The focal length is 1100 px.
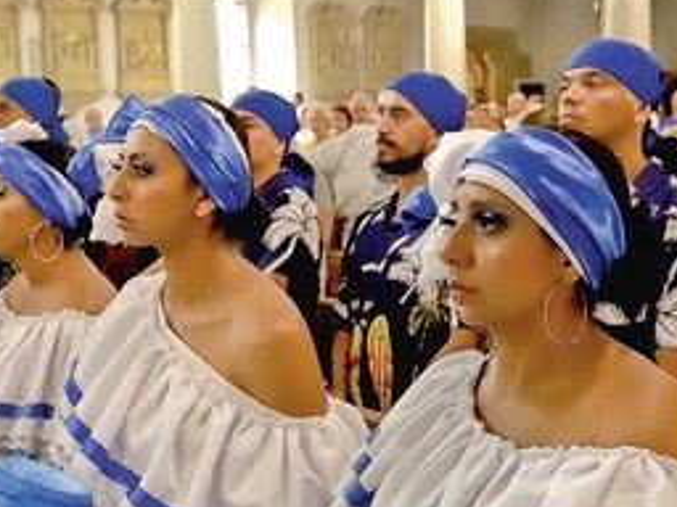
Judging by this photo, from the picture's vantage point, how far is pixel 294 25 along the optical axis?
55.3ft

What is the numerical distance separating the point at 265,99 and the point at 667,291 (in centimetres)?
211

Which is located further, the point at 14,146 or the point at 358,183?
the point at 358,183

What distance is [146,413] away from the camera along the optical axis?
2176 millimetres

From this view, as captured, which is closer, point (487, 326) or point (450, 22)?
point (487, 326)

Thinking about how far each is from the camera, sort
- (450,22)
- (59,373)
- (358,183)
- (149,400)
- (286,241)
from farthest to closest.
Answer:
(450,22) > (358,183) > (286,241) > (59,373) > (149,400)

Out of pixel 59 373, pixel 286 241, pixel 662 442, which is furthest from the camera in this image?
pixel 286 241

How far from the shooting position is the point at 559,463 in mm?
1513

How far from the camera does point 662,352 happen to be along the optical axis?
2.52 metres

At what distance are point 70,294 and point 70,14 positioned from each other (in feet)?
40.2

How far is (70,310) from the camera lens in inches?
115

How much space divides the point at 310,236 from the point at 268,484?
1927 millimetres

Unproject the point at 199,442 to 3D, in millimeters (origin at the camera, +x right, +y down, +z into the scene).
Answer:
(-268, 364, 2094)

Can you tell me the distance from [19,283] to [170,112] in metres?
1.05

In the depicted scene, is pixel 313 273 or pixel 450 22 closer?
pixel 313 273

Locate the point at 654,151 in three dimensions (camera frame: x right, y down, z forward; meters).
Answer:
(0.87, -0.28, 3.07)

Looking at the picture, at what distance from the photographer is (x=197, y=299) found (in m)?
2.32

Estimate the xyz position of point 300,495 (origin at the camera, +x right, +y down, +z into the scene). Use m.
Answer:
(-0.07, 0.46, 2.07)

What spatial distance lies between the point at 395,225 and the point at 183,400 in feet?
5.32

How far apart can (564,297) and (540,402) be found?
16 centimetres

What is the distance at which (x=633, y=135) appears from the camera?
2.93 m

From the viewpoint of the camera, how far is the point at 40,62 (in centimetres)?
1424

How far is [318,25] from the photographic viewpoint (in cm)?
1700
